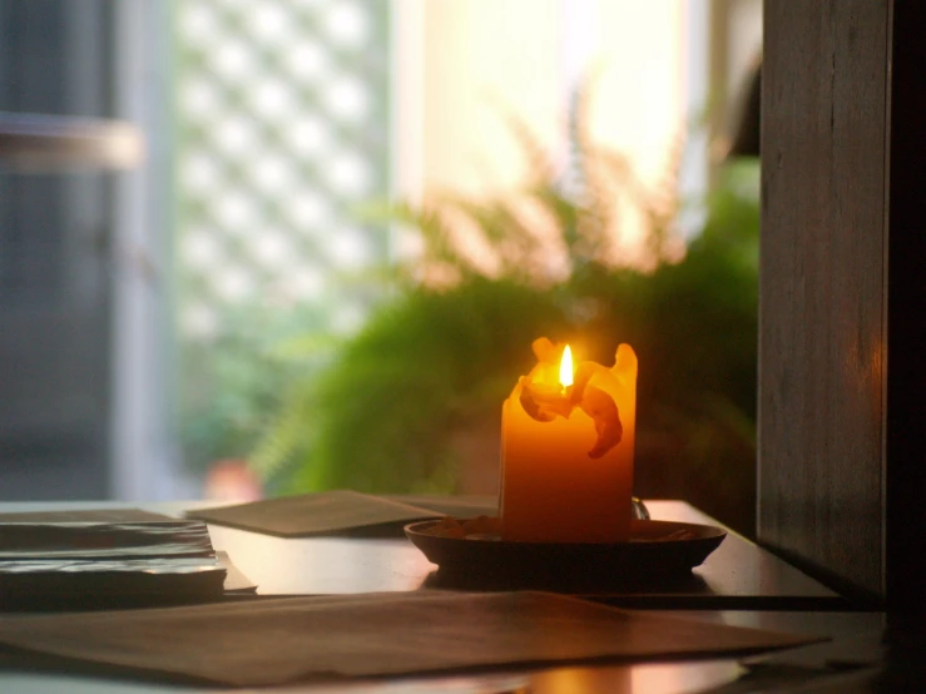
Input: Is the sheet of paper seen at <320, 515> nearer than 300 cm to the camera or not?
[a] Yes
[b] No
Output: a
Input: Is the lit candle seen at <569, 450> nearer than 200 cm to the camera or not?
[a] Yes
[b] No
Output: a
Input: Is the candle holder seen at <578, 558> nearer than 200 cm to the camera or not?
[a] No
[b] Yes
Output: b
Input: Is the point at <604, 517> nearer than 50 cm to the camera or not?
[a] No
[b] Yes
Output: a
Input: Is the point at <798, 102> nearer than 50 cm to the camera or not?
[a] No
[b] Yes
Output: a
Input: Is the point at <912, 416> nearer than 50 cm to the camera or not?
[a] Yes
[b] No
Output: b
